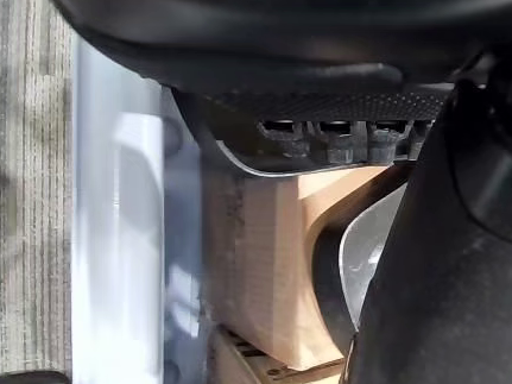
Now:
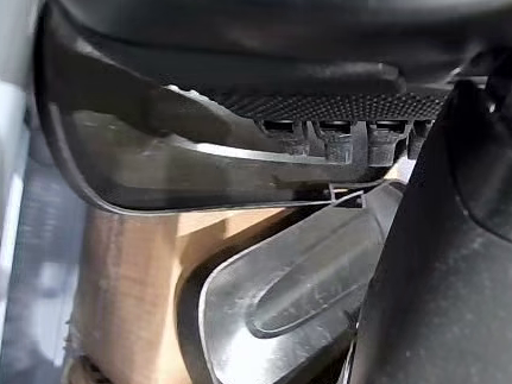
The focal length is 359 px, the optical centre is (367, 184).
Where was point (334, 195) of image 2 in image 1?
hidden
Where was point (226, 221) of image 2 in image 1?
[342, 180]
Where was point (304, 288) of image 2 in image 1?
hidden
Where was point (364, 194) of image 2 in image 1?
hidden
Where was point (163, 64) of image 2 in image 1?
on the gripper
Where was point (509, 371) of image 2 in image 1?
on the gripper
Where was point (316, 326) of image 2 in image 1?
hidden
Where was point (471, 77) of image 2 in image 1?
on the gripper
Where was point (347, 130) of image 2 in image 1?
on the gripper
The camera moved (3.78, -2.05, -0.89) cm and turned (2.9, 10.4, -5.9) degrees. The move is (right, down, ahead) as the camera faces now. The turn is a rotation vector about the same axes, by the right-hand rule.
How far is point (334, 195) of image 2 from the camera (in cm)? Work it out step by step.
In image 1: hidden, so can't triangulate
Depth by eye ≈ 29.2 cm
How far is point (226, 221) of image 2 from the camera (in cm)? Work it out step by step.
In image 1: (342, 180)
Lens distortion: small
Corrected for the turn = (342, 180) rotated by (-2.9, -10.4, 5.9) degrees = (275, 192)
Parallax in x = 275 − 226 = 49 px
Pixels from centre = 275 − 367 = -92 px
Depth = (focal length × move right − pixels from centre × move ahead) ÷ parallax = (359 × 3.78 − (-92) × (-0.89)) ÷ 49 = (1357.02 − 81.88) ÷ 49 = 1275.14 ÷ 49 = 26.0 cm
